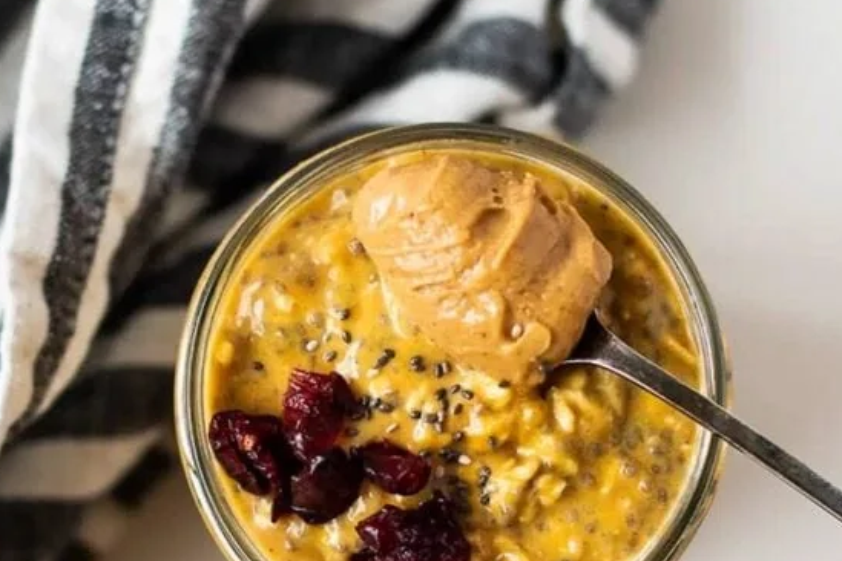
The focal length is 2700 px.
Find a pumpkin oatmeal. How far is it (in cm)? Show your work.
Position in the image: (451, 413)
Edges: (217, 316), (681, 495)
Size in pixels = sqrt((681 - 217)^2 + (495 - 316)^2) = 497 px
Real size ≈ 7.5 cm
Depth = focal length * real size / size in pixels = 2700 * 7.5 / 497 = 40.7 cm
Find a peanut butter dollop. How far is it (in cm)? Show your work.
Position in the image: (482, 261)
Edges: (368, 181), (580, 331)
Size in pixels = sqrt((580 - 368)^2 + (331 - 181)^2) = 260 px
Real size ≈ 3.8 cm
Depth = focal length * real size / size in pixels = 2700 * 3.8 / 260 = 39.5 cm
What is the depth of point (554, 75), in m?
0.455
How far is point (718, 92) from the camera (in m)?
0.468
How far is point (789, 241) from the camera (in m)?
0.463
